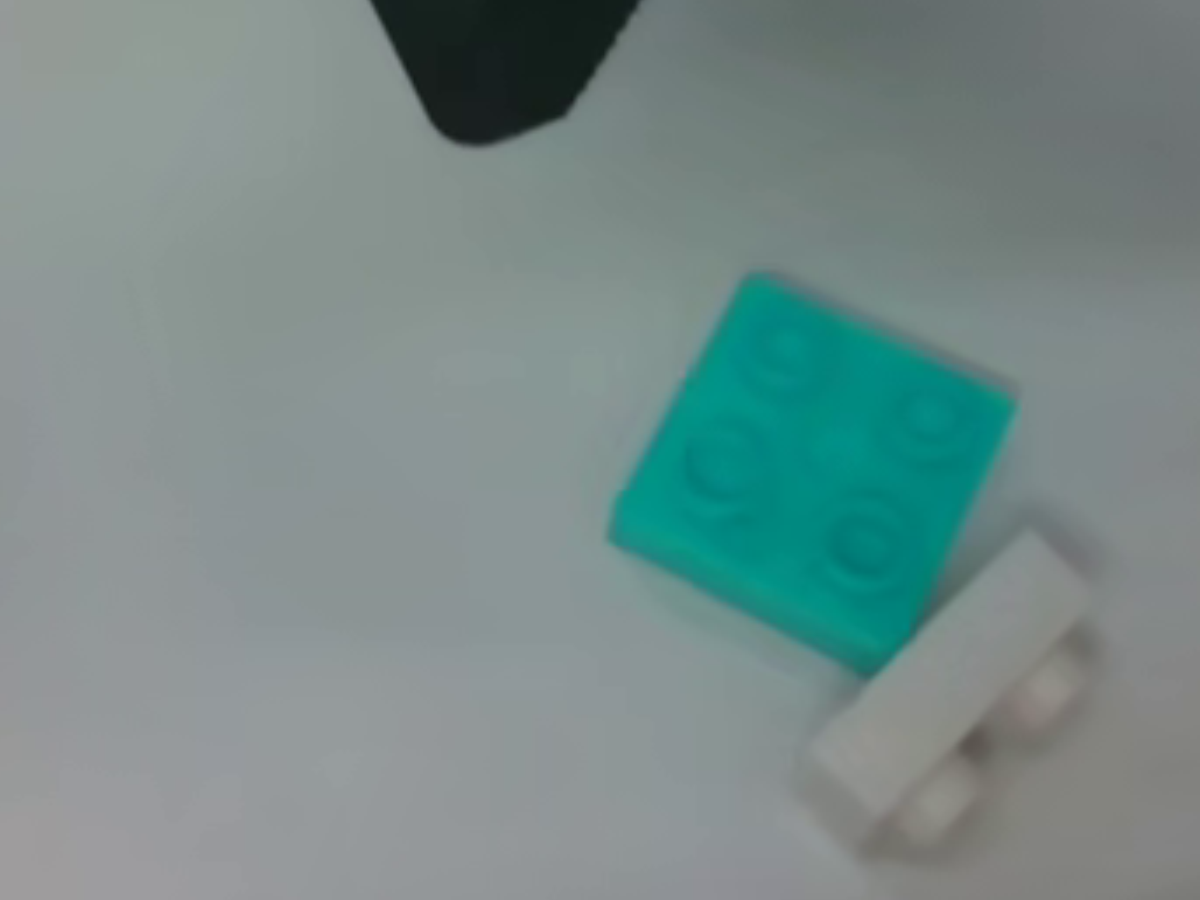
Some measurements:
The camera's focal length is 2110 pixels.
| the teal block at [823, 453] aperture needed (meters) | 0.031 |
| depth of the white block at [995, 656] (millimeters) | 204 |
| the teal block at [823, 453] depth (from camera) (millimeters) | 215 |
